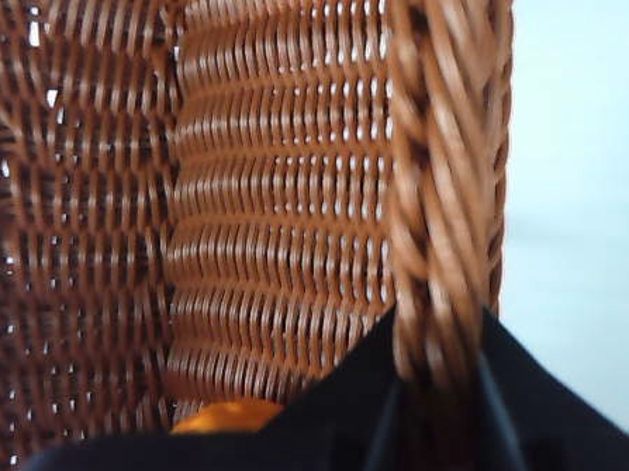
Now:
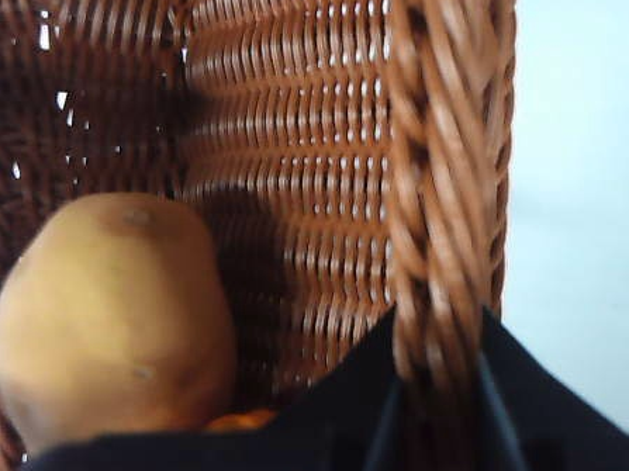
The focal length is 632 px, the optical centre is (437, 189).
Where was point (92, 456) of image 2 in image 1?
on the gripper
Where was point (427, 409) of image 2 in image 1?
on the gripper
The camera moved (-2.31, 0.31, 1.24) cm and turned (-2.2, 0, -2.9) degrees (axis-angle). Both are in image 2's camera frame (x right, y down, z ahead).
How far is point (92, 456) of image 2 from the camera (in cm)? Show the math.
Match in image 1: it moves with the camera, so can't triangulate
Estimated depth ≈ 5.5 cm
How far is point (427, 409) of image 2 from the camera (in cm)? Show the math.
Match in image 1: it moves with the camera, so can't triangulate
Estimated depth ≈ 10.1 cm
